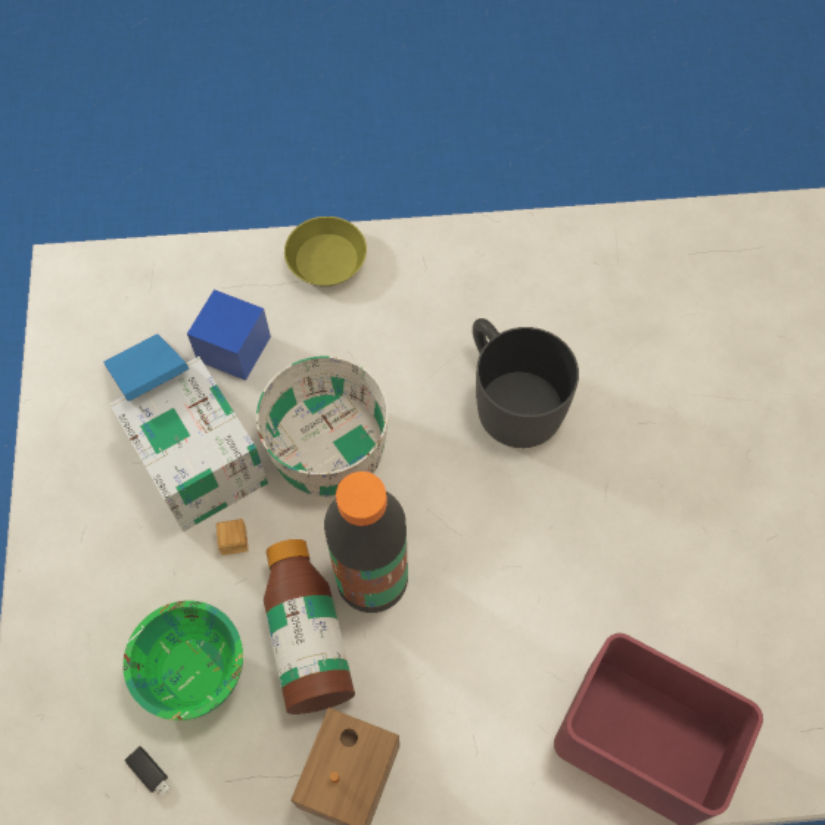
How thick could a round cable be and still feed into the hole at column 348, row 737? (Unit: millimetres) 12 mm
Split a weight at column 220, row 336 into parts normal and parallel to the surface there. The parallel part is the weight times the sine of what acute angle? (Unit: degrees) 1°
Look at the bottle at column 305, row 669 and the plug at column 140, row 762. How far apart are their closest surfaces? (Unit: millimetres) 91 mm
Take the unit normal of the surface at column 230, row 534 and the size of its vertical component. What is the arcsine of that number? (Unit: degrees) 90°
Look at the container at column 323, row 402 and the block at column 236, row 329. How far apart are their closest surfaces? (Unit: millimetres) 41 mm
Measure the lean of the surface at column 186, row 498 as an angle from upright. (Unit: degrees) 0°
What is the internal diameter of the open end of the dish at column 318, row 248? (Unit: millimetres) 67 mm
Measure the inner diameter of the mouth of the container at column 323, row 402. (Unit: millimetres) 94 mm
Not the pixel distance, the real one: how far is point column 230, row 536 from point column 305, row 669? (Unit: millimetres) 123 mm
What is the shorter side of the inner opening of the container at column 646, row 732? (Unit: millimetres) 71 mm
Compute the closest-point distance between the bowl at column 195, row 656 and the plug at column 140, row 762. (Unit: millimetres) 29 mm
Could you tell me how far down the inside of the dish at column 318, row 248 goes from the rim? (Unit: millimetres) 14 mm
